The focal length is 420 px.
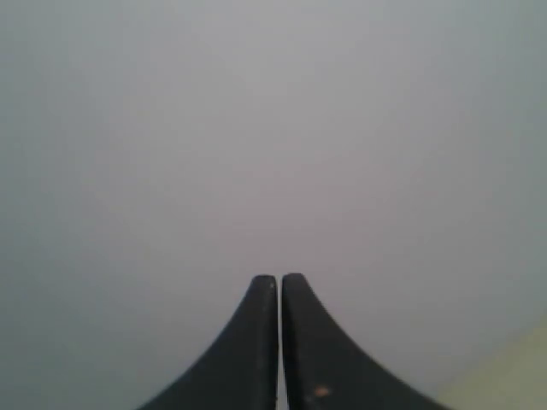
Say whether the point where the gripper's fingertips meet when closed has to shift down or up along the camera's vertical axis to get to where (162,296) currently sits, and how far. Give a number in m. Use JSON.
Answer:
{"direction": "down", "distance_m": 0.094}

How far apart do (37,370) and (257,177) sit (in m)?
0.369

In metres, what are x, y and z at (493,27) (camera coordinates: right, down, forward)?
(0.242, -0.176, 0.464)

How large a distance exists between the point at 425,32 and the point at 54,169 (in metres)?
0.423

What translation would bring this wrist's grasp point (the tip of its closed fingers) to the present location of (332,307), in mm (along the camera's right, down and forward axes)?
(80, 124, 442)

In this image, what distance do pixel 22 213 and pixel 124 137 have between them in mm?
145

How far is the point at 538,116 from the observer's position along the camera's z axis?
49.8 cm

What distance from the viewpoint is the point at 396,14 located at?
0.445m

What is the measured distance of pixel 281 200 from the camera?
47.6 cm

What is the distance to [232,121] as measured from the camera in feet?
1.480

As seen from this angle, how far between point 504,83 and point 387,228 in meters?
0.214

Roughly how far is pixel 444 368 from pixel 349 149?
13.72 inches

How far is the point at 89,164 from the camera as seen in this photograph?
0.455 metres

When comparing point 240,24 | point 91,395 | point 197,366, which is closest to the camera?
point 197,366

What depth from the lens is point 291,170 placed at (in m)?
0.472

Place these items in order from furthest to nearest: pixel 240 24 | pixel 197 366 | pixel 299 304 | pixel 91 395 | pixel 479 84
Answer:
pixel 91 395 → pixel 479 84 → pixel 240 24 → pixel 299 304 → pixel 197 366

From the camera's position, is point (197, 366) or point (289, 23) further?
point (289, 23)

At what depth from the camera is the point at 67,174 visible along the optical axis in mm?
457

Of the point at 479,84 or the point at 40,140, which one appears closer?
the point at 40,140

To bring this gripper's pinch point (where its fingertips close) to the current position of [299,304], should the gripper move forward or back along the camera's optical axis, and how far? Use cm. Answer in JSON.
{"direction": "back", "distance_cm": 2.3}

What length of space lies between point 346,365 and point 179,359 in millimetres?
497

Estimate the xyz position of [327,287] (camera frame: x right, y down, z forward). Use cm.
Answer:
(7.4, 13.0, 55.7)

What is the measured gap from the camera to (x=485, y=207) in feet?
1.728

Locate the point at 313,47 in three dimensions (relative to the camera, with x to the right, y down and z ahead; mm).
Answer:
(43, -148, 442)

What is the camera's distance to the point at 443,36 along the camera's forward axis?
1.505ft

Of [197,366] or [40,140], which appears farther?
[40,140]

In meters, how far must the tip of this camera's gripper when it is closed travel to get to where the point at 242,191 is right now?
0.353
